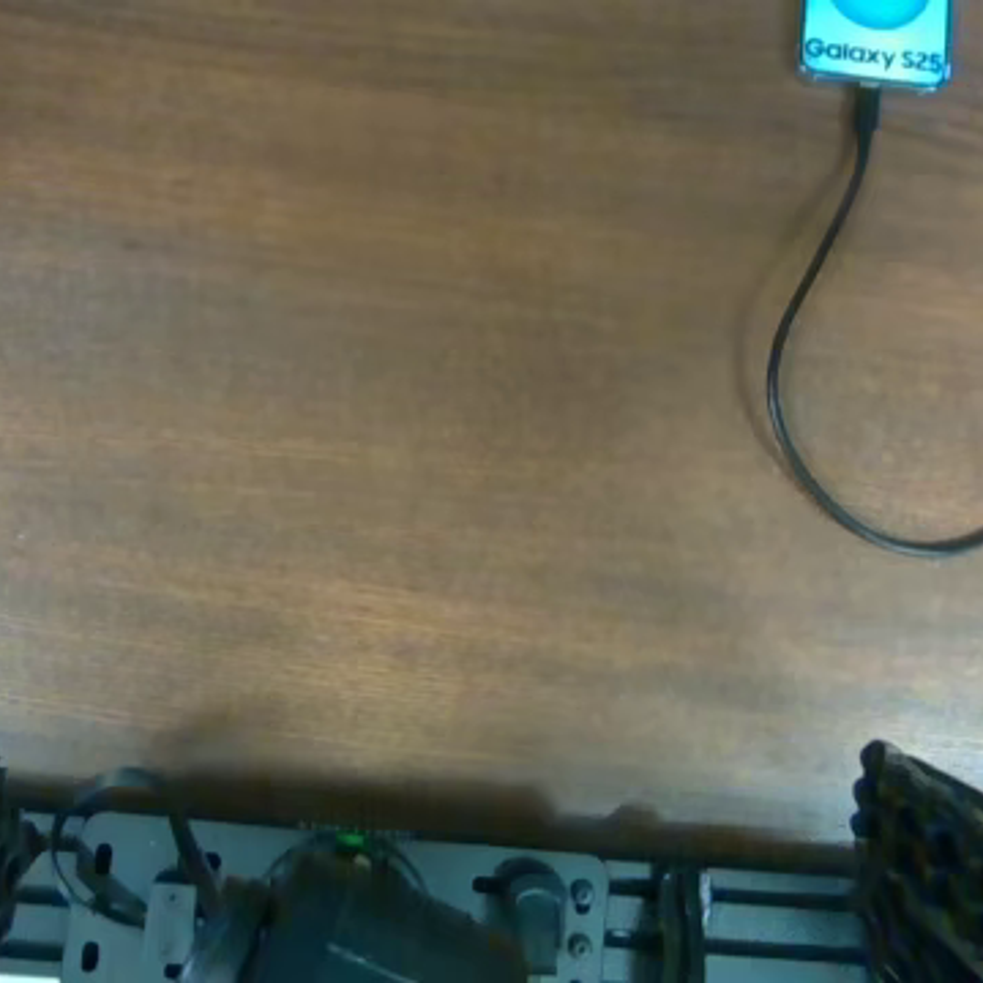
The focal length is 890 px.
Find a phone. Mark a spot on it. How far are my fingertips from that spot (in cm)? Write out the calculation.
Where the fingertips would meet: pixel (438, 807), depth ≈ 9.5 cm
Phone: pixel (877, 42), depth ≈ 40.1 cm
Ahead = object depth - fingertip depth = 40.1 - 9.5 = 30.6 cm
Right of the fingertips ≈ 19.8 cm
Down from the fingertips ≈ -24.0 cm
Total distance = √(ahead² + right² + down²) = √(30.6² + 19.8² + (-24.0)²) = 43.6 cm
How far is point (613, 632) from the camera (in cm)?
37.5
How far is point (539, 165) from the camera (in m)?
0.392
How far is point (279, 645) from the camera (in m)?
0.364
